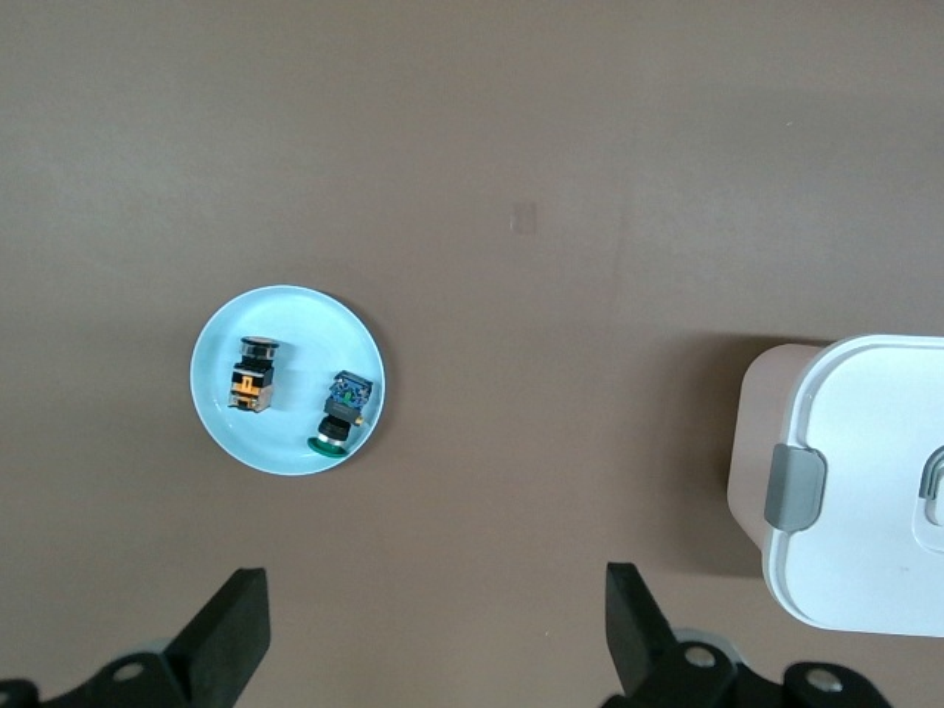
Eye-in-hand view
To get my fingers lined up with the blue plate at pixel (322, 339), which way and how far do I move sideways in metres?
Left 0.140m.

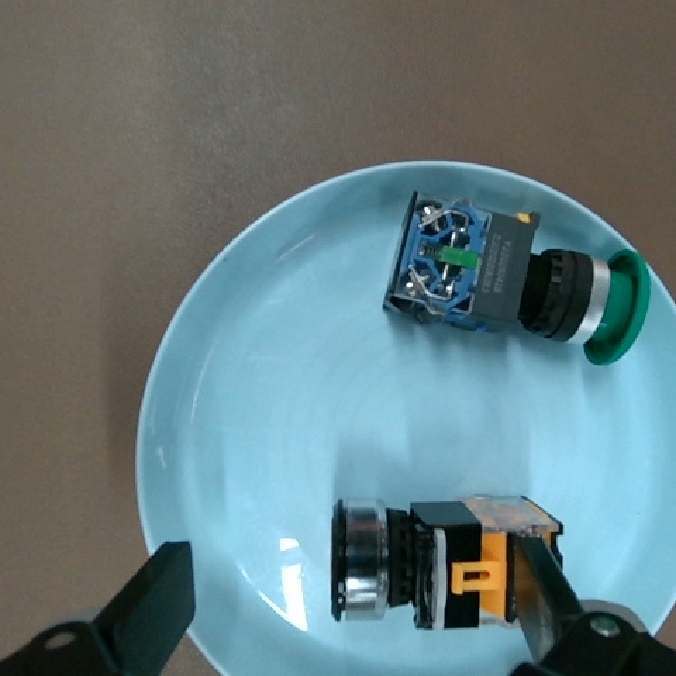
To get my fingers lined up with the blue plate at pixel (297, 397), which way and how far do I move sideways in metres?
Left 0.021m.

